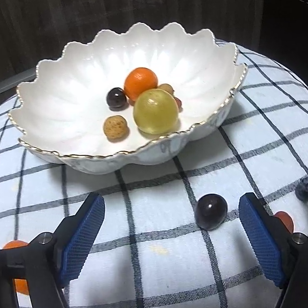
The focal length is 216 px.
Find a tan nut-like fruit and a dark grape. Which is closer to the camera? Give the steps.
Tan nut-like fruit: at (115, 128), depth ≈ 21.7 cm
Dark grape: at (116, 98), depth ≈ 25.4 cm
Compare the depths: 21.7 < 25.4
Closer to the camera: tan nut-like fruit
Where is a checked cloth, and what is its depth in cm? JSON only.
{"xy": [160, 292], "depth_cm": 12.7}
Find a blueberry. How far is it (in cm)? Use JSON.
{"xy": [307, 187], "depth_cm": 16.0}
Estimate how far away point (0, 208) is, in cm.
17.4
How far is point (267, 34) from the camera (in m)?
0.631
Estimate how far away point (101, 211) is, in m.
0.109
